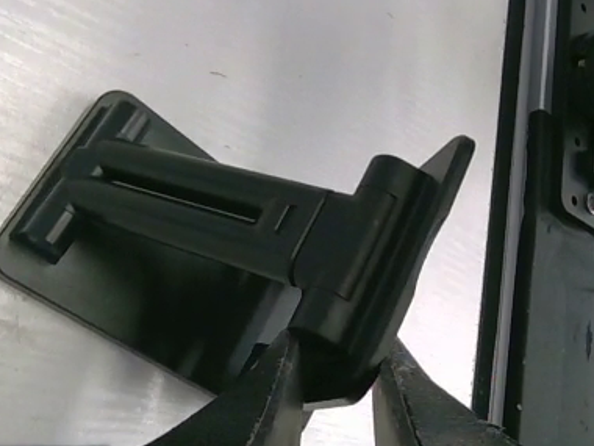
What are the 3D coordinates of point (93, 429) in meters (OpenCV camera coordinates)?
(-0.064, 0.065, 0.192)

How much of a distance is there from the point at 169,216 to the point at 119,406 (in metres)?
0.074

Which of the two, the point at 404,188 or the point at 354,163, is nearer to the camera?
the point at 404,188

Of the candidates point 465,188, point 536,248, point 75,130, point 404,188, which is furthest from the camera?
point 536,248

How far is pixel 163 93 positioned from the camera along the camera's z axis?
0.227m

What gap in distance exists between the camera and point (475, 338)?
307 mm

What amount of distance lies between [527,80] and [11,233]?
30.9 centimetres

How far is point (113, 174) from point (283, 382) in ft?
0.339

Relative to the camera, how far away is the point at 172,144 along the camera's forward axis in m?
0.220

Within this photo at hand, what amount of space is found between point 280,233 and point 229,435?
0.067m

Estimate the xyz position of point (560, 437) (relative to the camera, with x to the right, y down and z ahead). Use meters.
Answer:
(0.150, 0.122, 0.330)

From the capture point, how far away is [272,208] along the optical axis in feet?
0.485

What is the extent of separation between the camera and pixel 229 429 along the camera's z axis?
0.277 ft

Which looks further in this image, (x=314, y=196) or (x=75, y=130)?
(x=75, y=130)

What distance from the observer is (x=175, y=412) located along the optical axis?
8.19 inches

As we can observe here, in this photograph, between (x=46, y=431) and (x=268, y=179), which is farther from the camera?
(x=46, y=431)

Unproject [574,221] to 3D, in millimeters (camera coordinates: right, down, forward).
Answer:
(171, -1, 367)

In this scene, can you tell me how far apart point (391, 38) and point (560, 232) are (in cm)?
15.8

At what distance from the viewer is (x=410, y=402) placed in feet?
0.304

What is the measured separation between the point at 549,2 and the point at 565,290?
0.617ft

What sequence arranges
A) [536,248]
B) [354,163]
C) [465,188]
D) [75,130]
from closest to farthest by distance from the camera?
[75,130] → [354,163] → [465,188] → [536,248]

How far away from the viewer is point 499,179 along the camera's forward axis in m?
0.344

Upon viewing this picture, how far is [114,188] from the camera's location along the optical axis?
0.178 meters
